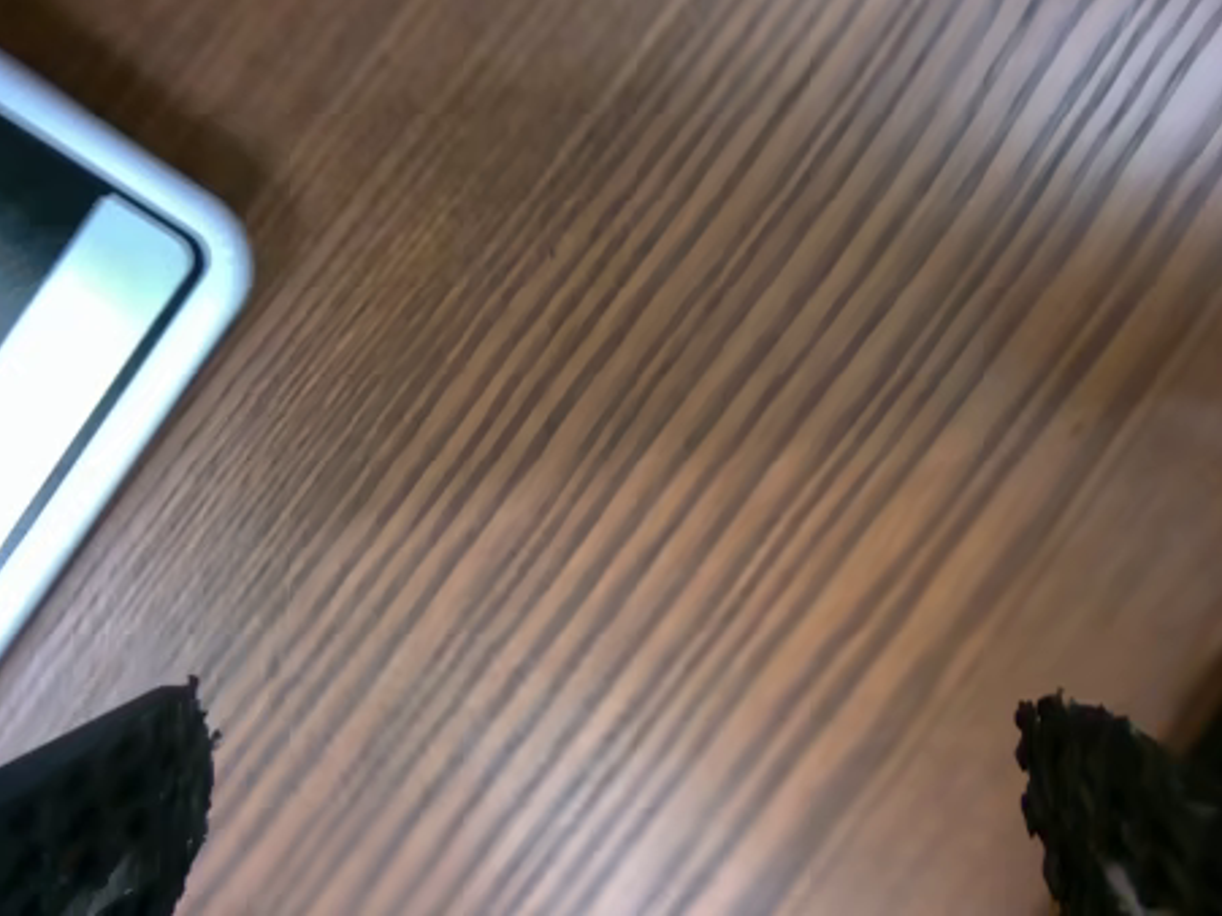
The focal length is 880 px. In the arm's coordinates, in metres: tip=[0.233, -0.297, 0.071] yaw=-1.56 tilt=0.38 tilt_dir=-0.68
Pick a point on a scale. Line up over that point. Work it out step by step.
Scale: at (14, 269)
Going straight down, the gripper lands at: (531, 529)
Offset right in the picture ≈ -0.078 m
Offset up in the picture ≈ 0.050 m
Picture right, in the arm's axes = (cos(yaw), sin(yaw)) = (cos(-1.56), sin(-1.56)) = (0.011, -1.000)
Picture up, in the arm's axes = (-sin(yaw), cos(yaw)) = (1.000, 0.011)
Move = offset right × picture right + offset up × picture up = -0.078 × (0.011, -1.000) + 0.050 × (1.000, 0.011) = (0.049, 0.079) m
Target = tip + move = (0.233, -0.297) + (0.049, 0.079) = (0.282, -0.218) m
Length of the move = √(0.049² + 0.079²) = 0.093 m
Lined up before the move (within 0.02 m)? 0.093 ≥ 0.02, so no
